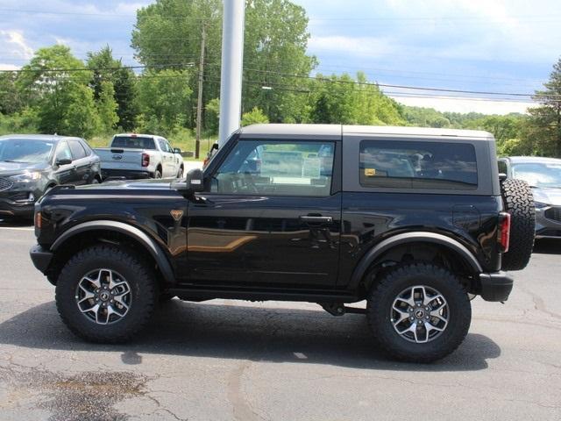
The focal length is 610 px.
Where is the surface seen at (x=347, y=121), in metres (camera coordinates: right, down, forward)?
(8.61, -11.42, 77.69)

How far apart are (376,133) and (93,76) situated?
72549mm

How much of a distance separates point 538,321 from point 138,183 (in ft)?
14.1

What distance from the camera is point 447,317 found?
4789mm

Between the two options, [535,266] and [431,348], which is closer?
[431,348]

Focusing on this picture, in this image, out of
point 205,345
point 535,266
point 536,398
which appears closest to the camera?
point 536,398

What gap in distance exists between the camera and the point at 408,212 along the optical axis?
4.73 m

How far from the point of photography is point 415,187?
15.9 feet

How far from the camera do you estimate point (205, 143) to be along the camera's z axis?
67.4 meters

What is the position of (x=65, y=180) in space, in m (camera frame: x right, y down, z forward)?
(-4.50, -0.63, 12.66)

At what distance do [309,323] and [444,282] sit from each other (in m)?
1.66

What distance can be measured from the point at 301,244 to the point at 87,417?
6.60ft

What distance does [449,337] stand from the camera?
4.77 metres

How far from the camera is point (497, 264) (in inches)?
189

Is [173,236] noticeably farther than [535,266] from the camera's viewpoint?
No

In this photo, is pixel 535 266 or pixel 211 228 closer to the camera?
pixel 211 228

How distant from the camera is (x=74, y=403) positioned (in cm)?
387

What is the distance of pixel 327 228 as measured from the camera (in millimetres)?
4777

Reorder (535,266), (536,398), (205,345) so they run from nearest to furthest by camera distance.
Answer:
(536,398), (205,345), (535,266)

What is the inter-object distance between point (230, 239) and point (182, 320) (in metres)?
1.46

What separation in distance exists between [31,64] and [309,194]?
2604 inches

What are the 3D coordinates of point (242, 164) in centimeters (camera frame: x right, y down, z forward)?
(-31, -38, 497)

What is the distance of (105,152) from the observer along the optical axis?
19172mm
